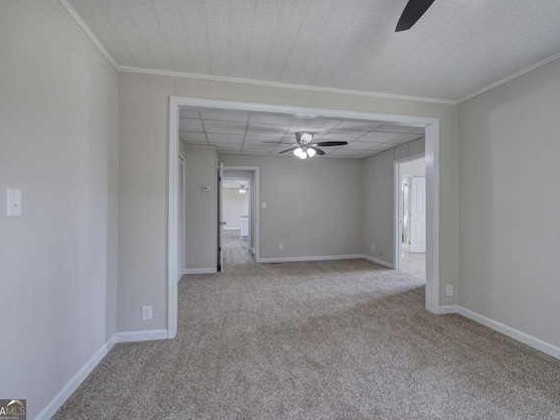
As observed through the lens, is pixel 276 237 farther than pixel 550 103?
Yes

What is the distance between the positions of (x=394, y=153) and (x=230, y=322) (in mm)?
4436

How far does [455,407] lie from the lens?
164cm

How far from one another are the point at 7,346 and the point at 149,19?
2.07m

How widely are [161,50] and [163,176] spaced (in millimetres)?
1054

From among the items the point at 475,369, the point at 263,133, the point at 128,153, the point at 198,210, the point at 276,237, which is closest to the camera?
the point at 475,369

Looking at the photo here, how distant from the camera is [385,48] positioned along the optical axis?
213cm

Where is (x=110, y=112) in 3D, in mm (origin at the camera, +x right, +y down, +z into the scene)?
(-1477, -850, 2328)

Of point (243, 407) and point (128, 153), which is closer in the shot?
point (243, 407)

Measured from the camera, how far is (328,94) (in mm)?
2878

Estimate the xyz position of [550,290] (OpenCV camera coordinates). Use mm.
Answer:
(2313, 687, 2249)

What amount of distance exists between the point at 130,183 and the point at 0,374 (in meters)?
1.60

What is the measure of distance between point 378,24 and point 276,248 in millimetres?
4889

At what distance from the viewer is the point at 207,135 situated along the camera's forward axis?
4.38 meters

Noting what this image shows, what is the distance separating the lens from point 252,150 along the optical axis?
5594 mm

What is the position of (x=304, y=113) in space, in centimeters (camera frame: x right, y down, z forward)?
(26, -103, 283)

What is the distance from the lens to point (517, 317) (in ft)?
8.22

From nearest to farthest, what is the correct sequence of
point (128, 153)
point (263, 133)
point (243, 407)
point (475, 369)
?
1. point (243, 407)
2. point (475, 369)
3. point (128, 153)
4. point (263, 133)

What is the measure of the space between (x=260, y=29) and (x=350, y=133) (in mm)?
2790

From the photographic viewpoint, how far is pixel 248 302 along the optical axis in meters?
3.51

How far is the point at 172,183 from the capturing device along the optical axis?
8.30ft

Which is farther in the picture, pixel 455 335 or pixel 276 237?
pixel 276 237

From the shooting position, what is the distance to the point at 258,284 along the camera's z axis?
170 inches
